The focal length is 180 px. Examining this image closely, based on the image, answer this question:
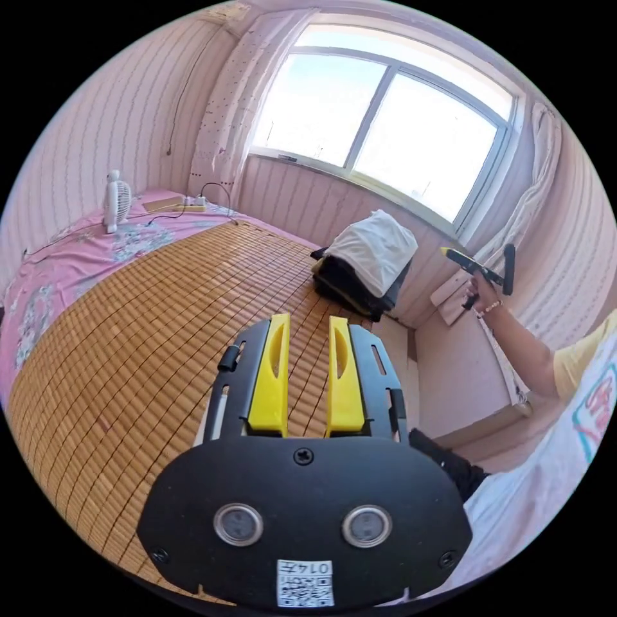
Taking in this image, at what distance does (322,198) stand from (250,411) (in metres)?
1.503

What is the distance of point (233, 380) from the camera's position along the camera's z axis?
0.073 meters

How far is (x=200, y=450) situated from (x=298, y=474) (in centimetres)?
3.3

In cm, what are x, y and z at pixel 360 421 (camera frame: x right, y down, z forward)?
(1.9, 4.1, 6.1)

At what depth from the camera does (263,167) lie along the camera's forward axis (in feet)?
3.976

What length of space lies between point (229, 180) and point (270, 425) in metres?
1.792

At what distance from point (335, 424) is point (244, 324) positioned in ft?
1.594

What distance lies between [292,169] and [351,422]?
165.4cm

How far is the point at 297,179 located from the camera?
1206mm

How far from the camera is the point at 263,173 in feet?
4.074

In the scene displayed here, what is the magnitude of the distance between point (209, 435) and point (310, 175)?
1593 millimetres

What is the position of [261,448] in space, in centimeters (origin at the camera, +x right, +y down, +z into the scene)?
(-1.6, 4.2, 4.7)

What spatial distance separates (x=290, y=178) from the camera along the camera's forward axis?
1213 millimetres

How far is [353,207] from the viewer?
1196 millimetres

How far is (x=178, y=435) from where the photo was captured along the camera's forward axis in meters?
0.253

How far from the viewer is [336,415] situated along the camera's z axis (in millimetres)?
64

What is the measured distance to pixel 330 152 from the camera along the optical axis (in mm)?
1131

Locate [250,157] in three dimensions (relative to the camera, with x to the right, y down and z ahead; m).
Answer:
(-0.533, -1.397, 1.181)
